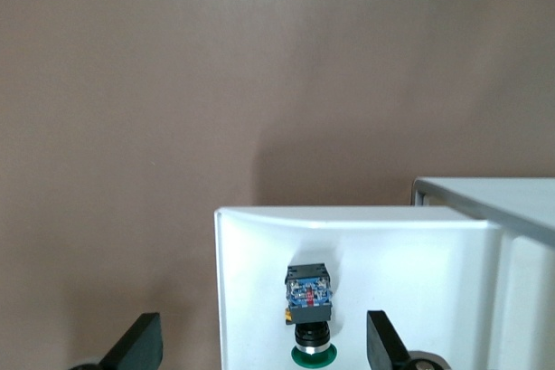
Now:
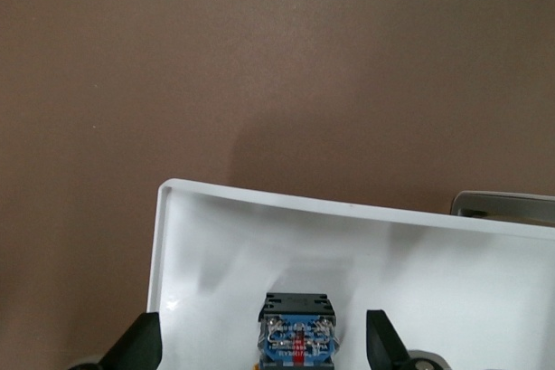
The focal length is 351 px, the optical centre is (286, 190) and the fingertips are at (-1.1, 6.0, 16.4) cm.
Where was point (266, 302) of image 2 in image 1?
[288, 272]
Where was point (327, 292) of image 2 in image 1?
[324, 262]
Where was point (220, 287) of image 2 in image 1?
[258, 265]
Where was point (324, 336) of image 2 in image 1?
[323, 289]
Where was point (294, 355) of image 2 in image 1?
[307, 300]
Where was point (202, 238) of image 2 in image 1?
[244, 239]
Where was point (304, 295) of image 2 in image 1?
[310, 265]
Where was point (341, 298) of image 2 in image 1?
[333, 264]
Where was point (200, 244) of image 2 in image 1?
[243, 242]
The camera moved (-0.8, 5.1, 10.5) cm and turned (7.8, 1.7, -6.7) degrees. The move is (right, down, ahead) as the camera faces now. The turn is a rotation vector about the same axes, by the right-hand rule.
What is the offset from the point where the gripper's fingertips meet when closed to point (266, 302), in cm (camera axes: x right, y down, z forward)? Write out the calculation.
In image 1: (288, 272)
Lens distortion: small, but the parallax is too slight for a reliable depth
Depth by eye ≈ 17.2 cm
Right of the camera = (x − centre x) × depth / focal length = (266 − 286) × 17.2 / 351 = -1.0 cm
Down from the camera = (y − centre y) × depth / focal length = (302 − 190) × 17.2 / 351 = 5.5 cm
Offset = (right, down, depth) − fingertips = (-1.0, 5.5, 17.2) − (-1.1, 6.0, 16.4) = (0.1, -0.5, 0.8) cm
Between the fingers? maybe
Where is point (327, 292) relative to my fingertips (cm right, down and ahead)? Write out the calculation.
In image 1: (324, 262)
Lens distortion: small
Without the rotation = (324, 262) rotated by (-7.8, -1.7, 6.7) degrees = (303, 317)
Shift in y = 317 − 292 = 25 px
Pixels from centre = 317 − 190 = 127 px
Depth = (focal length × move down − pixels from centre × move ahead) / shift = (351 × 5.1 − 127 × 10.5) / 25 = (1790.1 − 1333.5) / 25 = 456.6 / 25 = 18.3 cm
Right of the camera = (x − centre x) × depth / focal length = (327 − 286) × 18.3 / 351 = 2.1 cm
Down from the camera = (y − centre y) × depth / focal length = (292 − 190) × 18.3 / 351 = 5.3 cm
Offset = (right, down, depth) − fingertips = (2.1, 5.3, 18.3) − (-1.1, 6.0, 16.4) = (3.2, -0.7, 1.9) cm
Between the fingers? no
